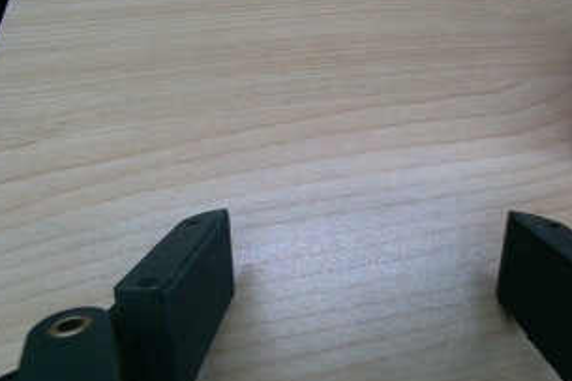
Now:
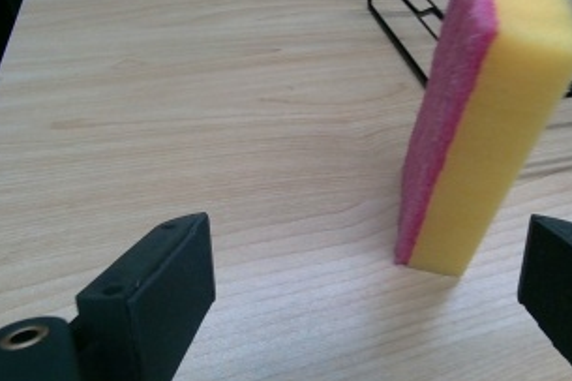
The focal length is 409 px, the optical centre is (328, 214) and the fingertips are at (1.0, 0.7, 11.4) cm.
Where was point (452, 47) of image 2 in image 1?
out of view
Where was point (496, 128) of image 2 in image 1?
out of view
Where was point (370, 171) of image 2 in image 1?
[532, 41]
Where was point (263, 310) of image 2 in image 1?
[394, 219]
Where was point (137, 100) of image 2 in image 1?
out of view
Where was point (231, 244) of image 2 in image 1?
[343, 128]
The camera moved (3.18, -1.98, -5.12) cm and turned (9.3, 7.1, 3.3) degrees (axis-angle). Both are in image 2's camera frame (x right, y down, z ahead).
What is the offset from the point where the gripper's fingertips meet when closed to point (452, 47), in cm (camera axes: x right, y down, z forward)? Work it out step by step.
In image 1: out of view, so can't triangulate
Estimated depth ~ 12.5 cm
Right of the camera = (x - centre x) * depth / focal length = (452 - 328) * 12.5 / 409 = 3.8 cm
Down from the camera = (y - centre y) * depth / focal length = (47 - 214) * 12.5 / 409 = -5.1 cm
Offset = (right, down, depth) - fingertips = (3.8, -5.1, 12.5) - (1.0, 0.7, 11.4) = (2.8, -5.8, 1.1) cm
Between the fingers? no
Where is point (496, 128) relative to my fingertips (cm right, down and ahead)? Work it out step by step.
In image 1: out of view, so can't triangulate
Estimated depth ~ 12.1 cm
Right of the camera = (x - centre x) * depth / focal length = (496 - 328) * 12.1 / 409 = 5.0 cm
Down from the camera = (y - centre y) * depth / focal length = (128 - 214) * 12.1 / 409 = -2.5 cm
Offset = (right, down, depth) - fingertips = (5.0, -2.5, 12.1) - (1.0, 0.7, 11.4) = (4.0, -3.2, 0.7) cm
Between the fingers? no
